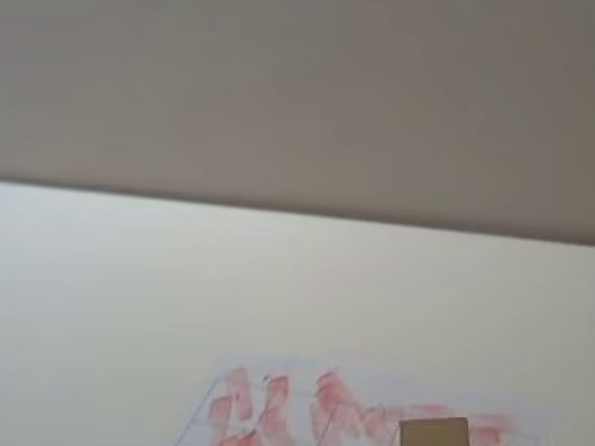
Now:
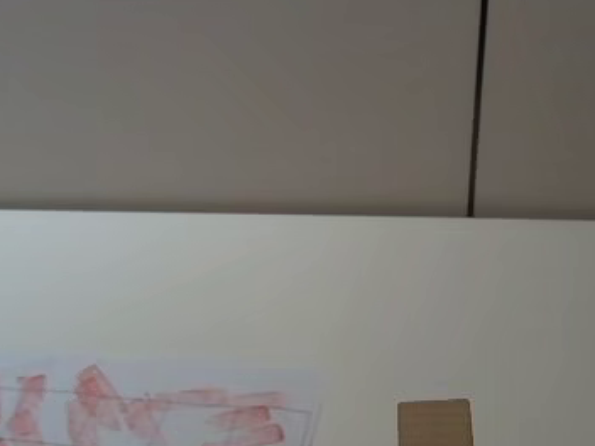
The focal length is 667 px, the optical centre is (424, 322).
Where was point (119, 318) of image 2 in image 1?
[355, 327]
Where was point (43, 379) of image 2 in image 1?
[286, 380]
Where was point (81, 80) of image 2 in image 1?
[340, 103]
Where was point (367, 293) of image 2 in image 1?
[593, 324]
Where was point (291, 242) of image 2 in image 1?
[514, 267]
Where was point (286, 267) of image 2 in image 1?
[511, 292]
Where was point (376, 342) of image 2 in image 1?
out of view
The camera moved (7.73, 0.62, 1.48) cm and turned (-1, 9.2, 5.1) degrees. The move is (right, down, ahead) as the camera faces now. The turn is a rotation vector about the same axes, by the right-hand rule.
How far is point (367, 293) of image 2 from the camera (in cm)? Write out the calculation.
Match in image 1: (593, 324)
Lens distortion: small
With the camera's turn undone = (593, 324) rotated by (1, -9.2, -5.1) degrees = (482, 303)
Parallax in x = 482 - 367 = 115 px
Pixels from centre = 482 - 424 = 58 px
Depth = (focal length * move right - pixels from centre * move ahead) / parallax = (667 * 7.73 - 58 * 1.48) / 115 = (5155.91 - 85.84) / 115 = 5070.07 / 115 = 44.1 cm
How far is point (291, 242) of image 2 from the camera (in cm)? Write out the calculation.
Match in image 1: (514, 267)
Lens distortion: small
With the camera's turn undone = (514, 267) rotated by (1, -9.2, -5.1) degrees = (401, 253)
Parallax in x = 401 - 291 = 110 px
Pixels from centre = 401 - 424 = -23 px
Depth = (focal length * move right - pixels from centre * move ahead) / parallax = (667 * 7.73 - (-23) * 1.48) / 110 = (5155.91 - (-34.04)) / 110 = 5189.95 / 110 = 47.2 cm
